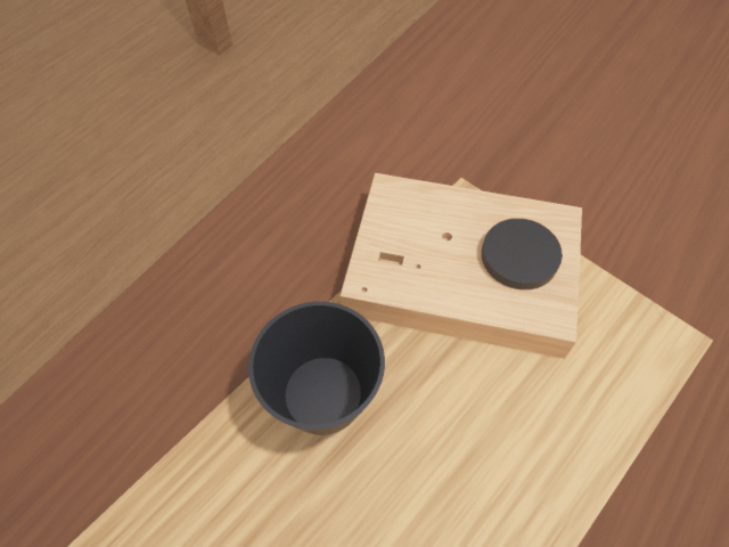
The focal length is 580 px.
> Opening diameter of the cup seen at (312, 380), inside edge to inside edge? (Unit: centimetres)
8
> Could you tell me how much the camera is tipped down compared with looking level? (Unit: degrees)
59
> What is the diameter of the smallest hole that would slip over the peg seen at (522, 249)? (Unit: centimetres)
5
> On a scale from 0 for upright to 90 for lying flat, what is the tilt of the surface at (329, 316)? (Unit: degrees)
13
